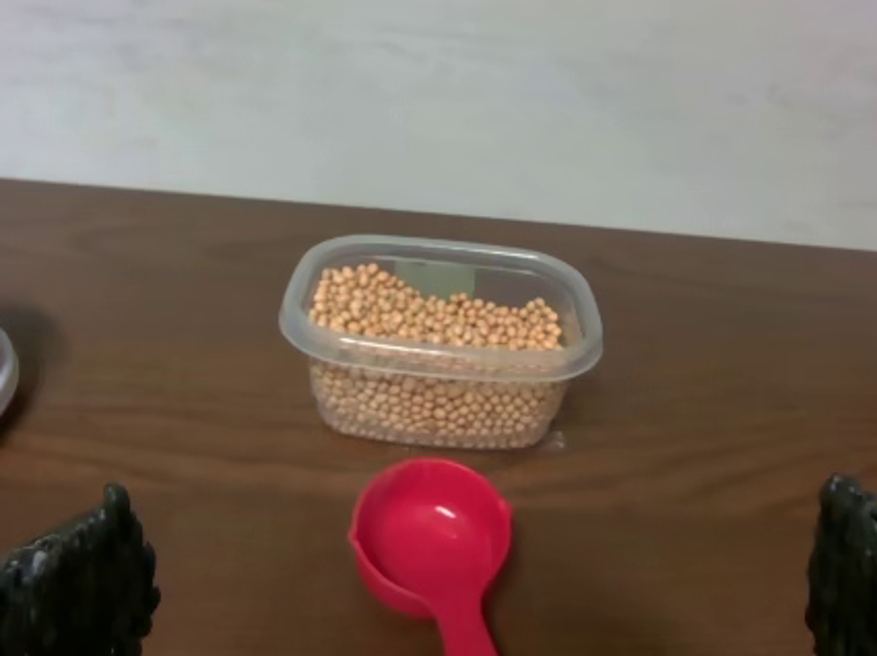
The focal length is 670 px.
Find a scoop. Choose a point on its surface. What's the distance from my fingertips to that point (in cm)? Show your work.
Where the fingertips would meet: at (466, 566), depth: about 9.5 cm
Scoop: at (430, 522), depth: about 28.9 cm
Forward = object depth - fingertip depth = 28.9 - 9.5 = 19.4 cm
Right of the fingertips: about -1.6 cm
Down from the fingertips: about 5.3 cm
Total distance = sqrt(forward^2 + right^2 + down^2) = sqrt(19.4^2 + (-1.6)^2 + 5.3^2) = 20.2 cm
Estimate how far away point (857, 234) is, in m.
0.665
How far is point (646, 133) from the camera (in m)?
0.598
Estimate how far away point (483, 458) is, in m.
0.349
